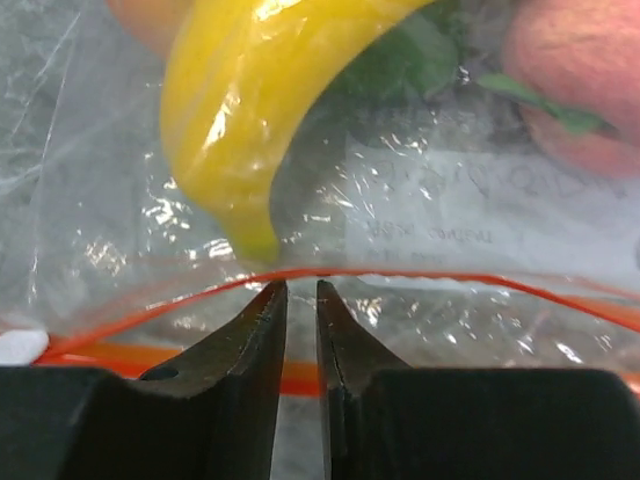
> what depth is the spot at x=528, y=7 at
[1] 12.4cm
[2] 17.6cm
[1] 12.4cm
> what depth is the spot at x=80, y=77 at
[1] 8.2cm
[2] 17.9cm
[2] 17.9cm
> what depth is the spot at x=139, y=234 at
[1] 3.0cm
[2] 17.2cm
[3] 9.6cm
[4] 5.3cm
[2] 17.2cm
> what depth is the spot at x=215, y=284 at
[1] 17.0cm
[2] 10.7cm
[1] 17.0cm
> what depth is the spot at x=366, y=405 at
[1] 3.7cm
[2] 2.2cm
[1] 3.7cm
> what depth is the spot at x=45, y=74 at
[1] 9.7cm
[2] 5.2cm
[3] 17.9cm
[3] 17.9cm
